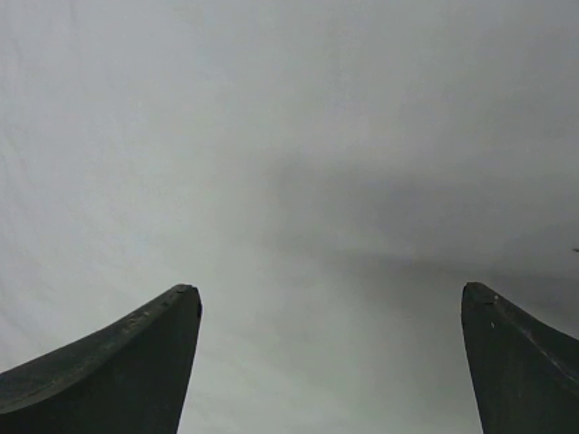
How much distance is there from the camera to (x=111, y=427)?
9.8 centimetres

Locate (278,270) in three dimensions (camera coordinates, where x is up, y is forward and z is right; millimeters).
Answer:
(-20, 205, -4)

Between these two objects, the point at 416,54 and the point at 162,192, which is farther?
the point at 162,192

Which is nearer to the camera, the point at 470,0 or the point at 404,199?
the point at 470,0

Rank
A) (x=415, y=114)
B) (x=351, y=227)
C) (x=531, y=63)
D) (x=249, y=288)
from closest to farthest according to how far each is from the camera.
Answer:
(x=531, y=63) → (x=415, y=114) → (x=351, y=227) → (x=249, y=288)

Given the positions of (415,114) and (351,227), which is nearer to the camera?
(415,114)

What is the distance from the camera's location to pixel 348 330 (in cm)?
19.3

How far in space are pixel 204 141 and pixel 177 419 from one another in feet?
0.36

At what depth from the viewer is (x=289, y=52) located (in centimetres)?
17.5

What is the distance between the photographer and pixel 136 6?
21.2cm

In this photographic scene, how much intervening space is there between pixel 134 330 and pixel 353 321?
9.6 centimetres

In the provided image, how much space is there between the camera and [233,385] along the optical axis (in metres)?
0.24

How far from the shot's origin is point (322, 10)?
0.16 meters

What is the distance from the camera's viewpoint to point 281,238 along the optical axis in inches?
7.87

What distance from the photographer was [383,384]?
0.621 feet

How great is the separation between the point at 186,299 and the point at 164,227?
0.10 meters

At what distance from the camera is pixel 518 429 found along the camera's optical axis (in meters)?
0.10

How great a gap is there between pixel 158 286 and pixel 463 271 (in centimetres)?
14.9

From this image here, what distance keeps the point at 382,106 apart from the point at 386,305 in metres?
0.07

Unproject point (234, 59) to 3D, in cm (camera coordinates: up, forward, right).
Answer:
(5.4, 19.0, -1.8)

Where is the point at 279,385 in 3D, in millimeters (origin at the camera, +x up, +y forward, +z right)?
(-70, 224, -4)

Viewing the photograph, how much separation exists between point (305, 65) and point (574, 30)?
80mm

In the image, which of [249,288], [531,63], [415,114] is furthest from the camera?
[249,288]
